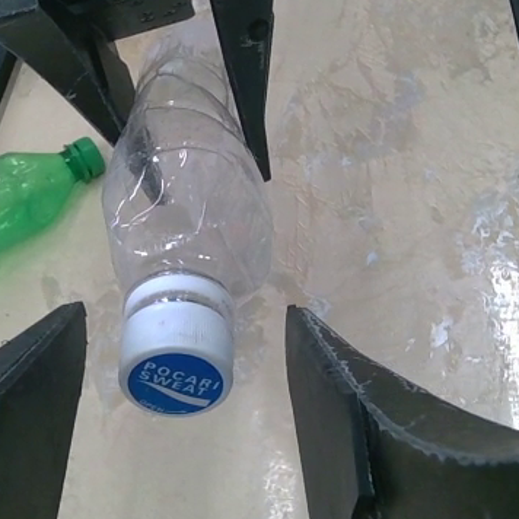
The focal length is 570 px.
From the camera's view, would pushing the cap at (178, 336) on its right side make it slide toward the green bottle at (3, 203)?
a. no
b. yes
b

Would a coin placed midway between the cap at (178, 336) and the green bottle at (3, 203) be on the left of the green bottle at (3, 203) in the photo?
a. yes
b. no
b

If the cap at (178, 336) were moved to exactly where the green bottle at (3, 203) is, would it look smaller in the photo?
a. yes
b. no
a

